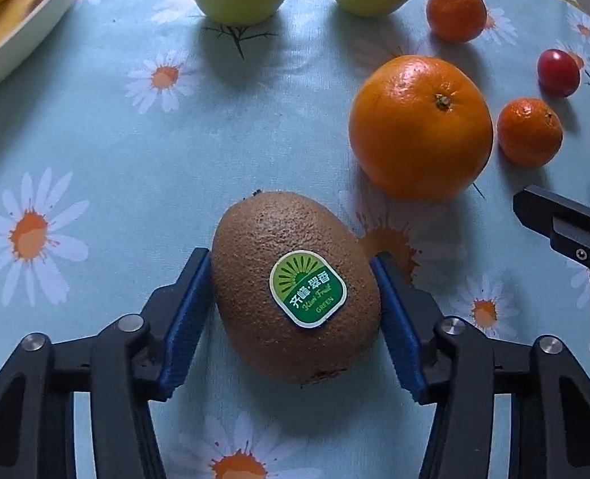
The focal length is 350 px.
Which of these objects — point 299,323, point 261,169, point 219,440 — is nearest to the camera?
point 299,323

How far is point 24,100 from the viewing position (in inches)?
5.49

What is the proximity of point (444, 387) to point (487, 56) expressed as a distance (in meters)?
0.196

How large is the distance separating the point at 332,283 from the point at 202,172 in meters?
0.075

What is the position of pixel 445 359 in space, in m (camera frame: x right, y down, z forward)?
(0.036, 0.031, 0.076)

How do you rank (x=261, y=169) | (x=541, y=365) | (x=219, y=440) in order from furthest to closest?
1. (x=261, y=169)
2. (x=219, y=440)
3. (x=541, y=365)

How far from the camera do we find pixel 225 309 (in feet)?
0.339

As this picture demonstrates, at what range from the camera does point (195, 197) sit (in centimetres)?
13.6

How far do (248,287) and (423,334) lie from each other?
1.91 inches

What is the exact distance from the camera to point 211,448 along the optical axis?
0.363ft

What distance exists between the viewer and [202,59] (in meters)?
0.154

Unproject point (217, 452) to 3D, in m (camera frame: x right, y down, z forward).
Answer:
(-0.028, 0.081, 0.111)

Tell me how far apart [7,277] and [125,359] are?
102mm

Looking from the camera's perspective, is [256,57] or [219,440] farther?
[256,57]

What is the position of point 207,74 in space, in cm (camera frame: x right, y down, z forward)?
(-4.3, -7.8, 15.1)

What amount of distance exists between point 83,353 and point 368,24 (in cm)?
20.4

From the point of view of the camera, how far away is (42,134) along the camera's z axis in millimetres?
136

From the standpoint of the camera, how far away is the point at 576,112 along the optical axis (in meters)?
0.169

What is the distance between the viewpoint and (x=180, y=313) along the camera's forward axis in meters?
0.090

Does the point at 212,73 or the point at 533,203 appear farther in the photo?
the point at 212,73

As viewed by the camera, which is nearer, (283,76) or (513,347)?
(513,347)

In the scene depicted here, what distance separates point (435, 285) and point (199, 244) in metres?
0.095

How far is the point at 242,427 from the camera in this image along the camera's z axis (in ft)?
0.375
